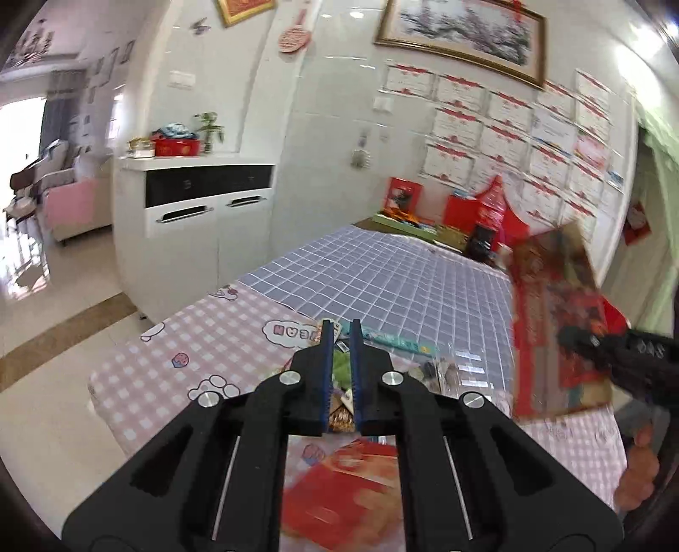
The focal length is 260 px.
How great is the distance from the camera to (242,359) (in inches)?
11.40

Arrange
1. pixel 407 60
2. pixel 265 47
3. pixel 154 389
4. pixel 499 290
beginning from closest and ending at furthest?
pixel 154 389 < pixel 499 290 < pixel 407 60 < pixel 265 47

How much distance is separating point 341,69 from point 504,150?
97.7cm

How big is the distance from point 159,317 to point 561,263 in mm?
1374

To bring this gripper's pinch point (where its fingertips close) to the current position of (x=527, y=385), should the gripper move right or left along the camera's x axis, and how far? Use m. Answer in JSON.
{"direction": "right", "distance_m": 0.150}

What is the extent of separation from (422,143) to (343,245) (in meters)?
0.808

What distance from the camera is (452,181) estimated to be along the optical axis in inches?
46.46

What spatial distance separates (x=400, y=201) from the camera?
1214 mm

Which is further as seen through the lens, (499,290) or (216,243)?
(216,243)

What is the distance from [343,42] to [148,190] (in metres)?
1.292

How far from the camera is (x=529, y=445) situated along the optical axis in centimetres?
4.0

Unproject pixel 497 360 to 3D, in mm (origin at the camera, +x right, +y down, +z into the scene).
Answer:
(277, 174, 379)

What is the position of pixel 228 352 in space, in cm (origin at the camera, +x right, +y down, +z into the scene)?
(-14.0, 11.3, 29.3)

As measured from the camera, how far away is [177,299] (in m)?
1.094

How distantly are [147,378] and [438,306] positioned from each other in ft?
1.734

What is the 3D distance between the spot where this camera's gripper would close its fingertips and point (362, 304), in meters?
0.346

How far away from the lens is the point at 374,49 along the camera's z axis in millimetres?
1081

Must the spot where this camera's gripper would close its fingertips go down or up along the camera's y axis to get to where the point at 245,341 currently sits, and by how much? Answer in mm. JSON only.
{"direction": "down", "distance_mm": 71}

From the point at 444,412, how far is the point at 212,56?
65.37 inches

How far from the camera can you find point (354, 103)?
4.035 feet

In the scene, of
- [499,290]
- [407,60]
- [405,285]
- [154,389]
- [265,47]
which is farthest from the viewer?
[265,47]

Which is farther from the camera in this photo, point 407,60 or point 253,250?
point 253,250

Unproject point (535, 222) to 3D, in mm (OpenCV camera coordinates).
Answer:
(996, -198, 1060)

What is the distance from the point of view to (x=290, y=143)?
4.706 ft

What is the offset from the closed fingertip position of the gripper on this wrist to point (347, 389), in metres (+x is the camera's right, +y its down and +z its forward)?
(0.007, 0.100, 0.123)

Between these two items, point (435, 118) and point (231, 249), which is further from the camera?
point (231, 249)

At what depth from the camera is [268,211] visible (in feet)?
5.156
